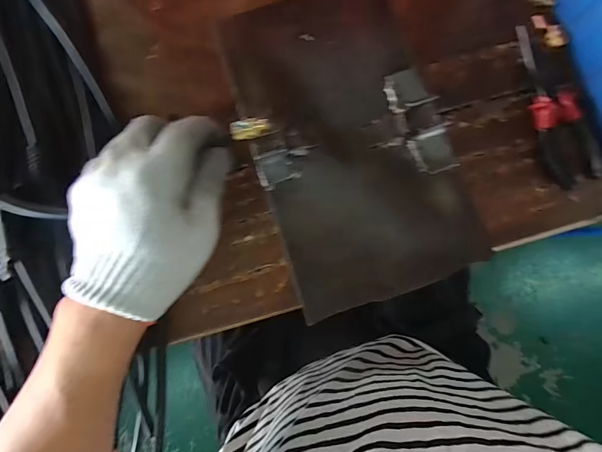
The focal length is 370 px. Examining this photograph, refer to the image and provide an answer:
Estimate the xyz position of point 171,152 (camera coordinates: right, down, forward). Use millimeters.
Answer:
(-84, -48, 235)

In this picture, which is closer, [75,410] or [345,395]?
[75,410]

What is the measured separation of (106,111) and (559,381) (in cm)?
132.8

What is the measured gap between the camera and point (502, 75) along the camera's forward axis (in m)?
0.375

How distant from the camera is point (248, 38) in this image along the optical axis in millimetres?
340

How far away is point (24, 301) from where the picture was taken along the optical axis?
29.8cm

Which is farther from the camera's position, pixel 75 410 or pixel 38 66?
pixel 38 66

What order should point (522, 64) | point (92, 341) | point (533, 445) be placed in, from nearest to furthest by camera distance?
point (92, 341) < point (533, 445) < point (522, 64)

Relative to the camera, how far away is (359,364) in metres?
0.384

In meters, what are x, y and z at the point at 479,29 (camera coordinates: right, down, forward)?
(0.178, -0.197, 0.378)

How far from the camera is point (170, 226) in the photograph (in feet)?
0.743

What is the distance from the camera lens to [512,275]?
111.8 centimetres

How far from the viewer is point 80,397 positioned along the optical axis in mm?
229

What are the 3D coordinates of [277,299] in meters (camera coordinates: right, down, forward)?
(-0.023, 0.070, 0.345)

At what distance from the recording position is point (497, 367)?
3.619 feet

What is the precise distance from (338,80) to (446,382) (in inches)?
12.10

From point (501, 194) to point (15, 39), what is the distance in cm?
48.2

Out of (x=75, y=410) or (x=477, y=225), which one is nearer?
(x=75, y=410)

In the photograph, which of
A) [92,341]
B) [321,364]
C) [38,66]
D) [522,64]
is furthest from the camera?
[321,364]

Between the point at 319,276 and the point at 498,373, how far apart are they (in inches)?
40.41

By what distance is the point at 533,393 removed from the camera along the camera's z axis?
1094 millimetres

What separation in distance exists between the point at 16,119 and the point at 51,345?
209 millimetres

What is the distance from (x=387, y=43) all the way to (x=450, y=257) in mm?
210
